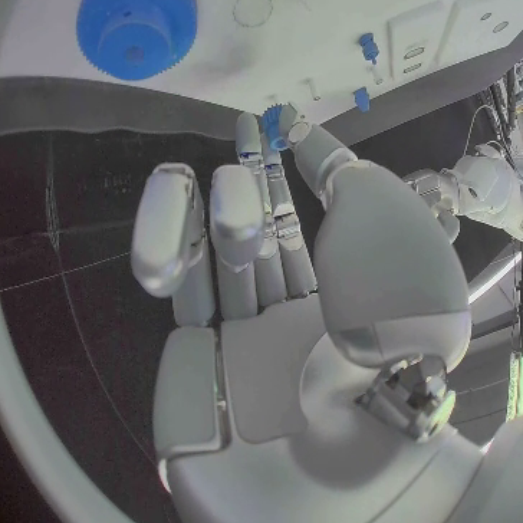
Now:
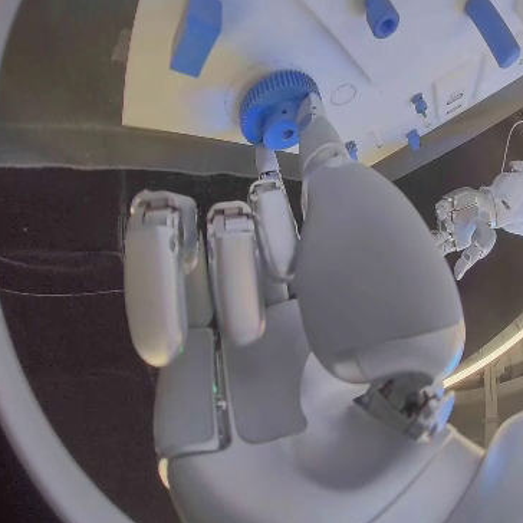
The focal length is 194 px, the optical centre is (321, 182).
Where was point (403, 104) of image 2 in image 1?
[347, 44]
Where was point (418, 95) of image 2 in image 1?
[368, 36]
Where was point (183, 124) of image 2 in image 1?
[47, 61]
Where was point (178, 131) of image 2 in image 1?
[45, 71]
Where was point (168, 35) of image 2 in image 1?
out of view
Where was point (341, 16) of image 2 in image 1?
out of view
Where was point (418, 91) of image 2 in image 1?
[368, 29]
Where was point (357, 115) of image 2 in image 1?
[281, 50]
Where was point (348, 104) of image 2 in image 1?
[265, 28]
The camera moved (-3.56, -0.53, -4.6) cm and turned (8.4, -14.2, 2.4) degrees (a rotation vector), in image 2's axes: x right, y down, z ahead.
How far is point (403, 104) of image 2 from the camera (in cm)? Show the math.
In image 1: (347, 44)
Lens distortion: too large to triangulate
Depth by eye: about 20.4 cm
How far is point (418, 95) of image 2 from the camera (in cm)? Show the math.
In image 1: (368, 36)
Lens distortion: too large to triangulate
Depth by eye: about 19.1 cm
